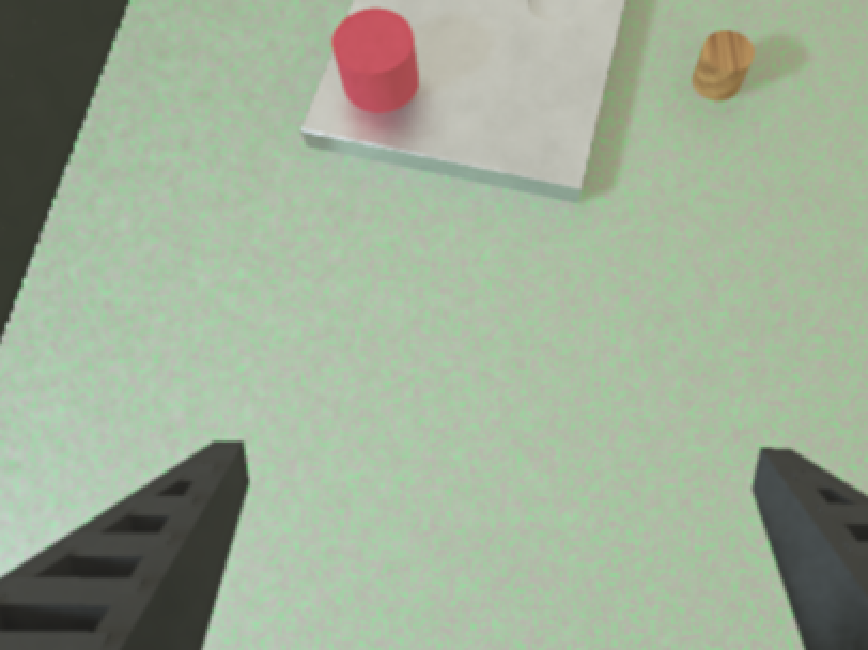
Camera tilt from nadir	21 deg
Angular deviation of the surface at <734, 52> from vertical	90 deg
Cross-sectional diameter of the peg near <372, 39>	4.0 cm
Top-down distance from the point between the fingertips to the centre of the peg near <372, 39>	24.4 cm
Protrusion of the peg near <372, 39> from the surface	3.1 cm
